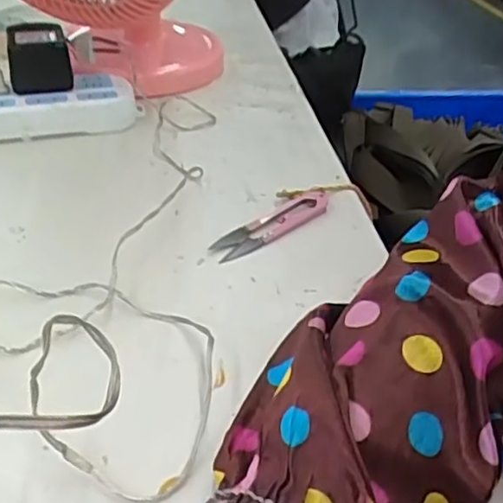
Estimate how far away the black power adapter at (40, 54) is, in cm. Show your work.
Opposite edges: (40, 22), (40, 93)
Actual span ≈ 6.4 cm
Span in the image = 93 − 22 = 71 px
Focal length ≈ 650 px
Depth = focal length × actual span / span in the image = 650 × 6.4 / 71 = 58.6 cm
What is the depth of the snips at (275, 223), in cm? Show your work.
Opposite edges: (211, 253), (327, 193)
Actual span ≈ 9.3 cm
Span in the image = √((327 − 211)² + (253 − 193)²) = 131 px
Depth = focal length × actual span / span in the image = 650 × 9.3 / 131 = 46.1 cm
